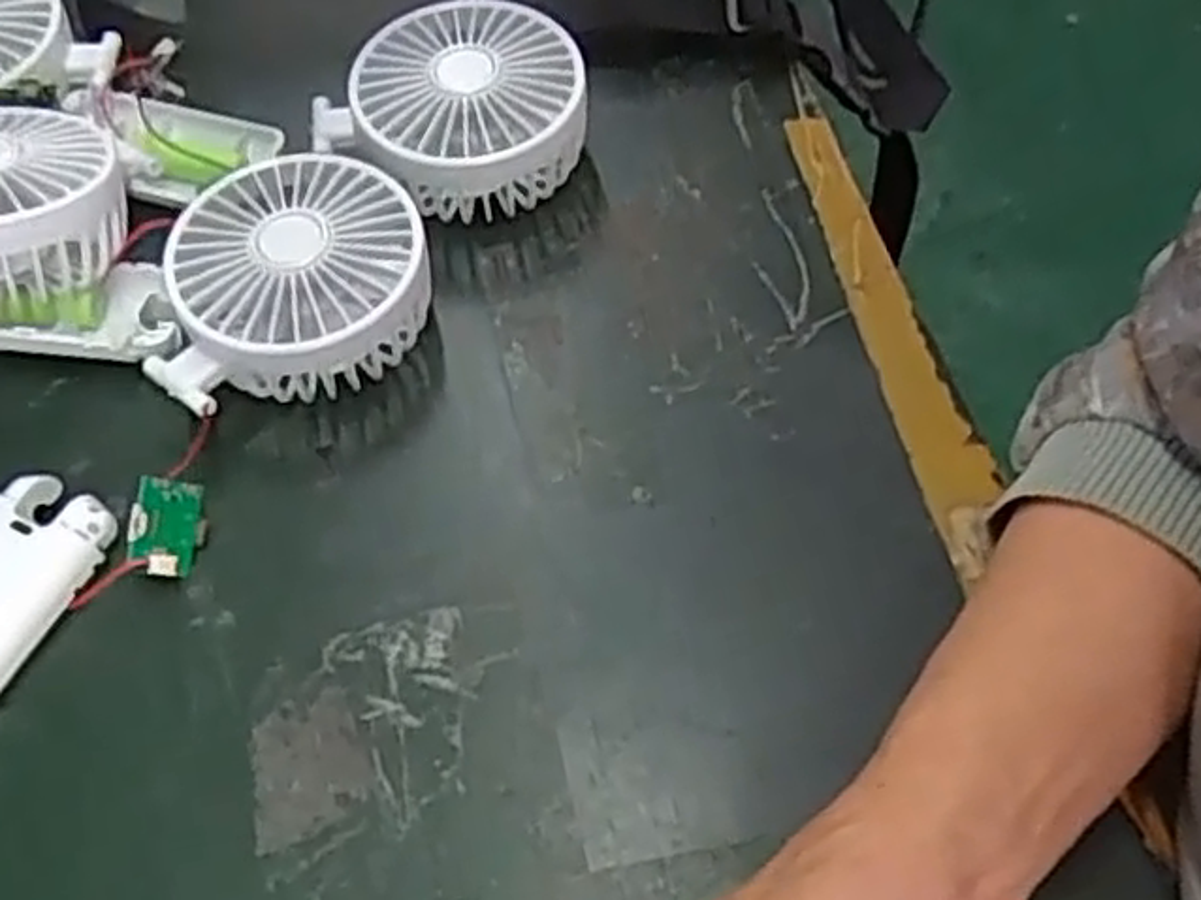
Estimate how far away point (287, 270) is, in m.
0.42
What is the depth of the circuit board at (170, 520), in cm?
40.9
